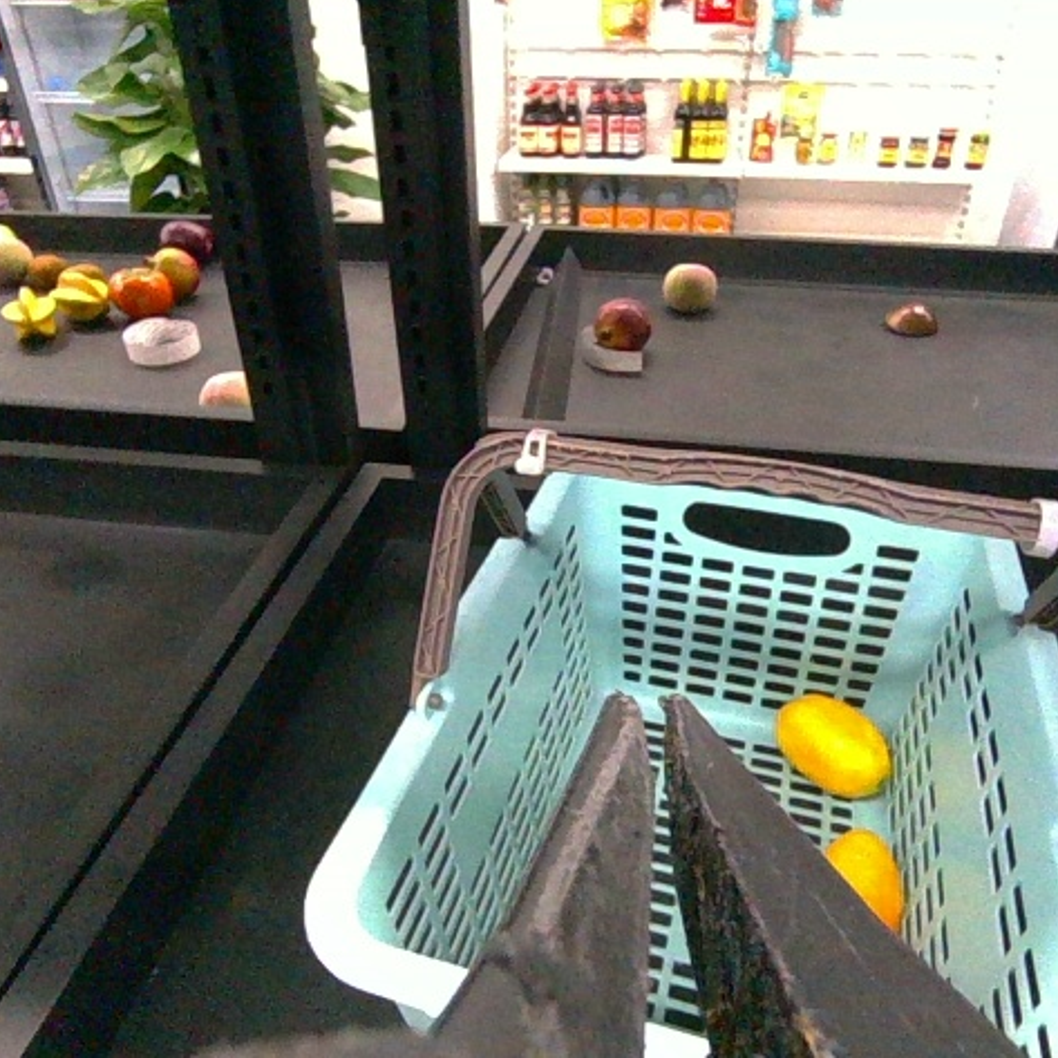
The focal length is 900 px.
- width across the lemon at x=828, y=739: 5.4 centimeters
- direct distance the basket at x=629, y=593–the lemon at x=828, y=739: 16.5 centimeters
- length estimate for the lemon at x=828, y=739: 7.8 centimeters
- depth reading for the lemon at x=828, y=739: 58.8 centimeters
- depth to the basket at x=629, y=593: 63.6 centimeters
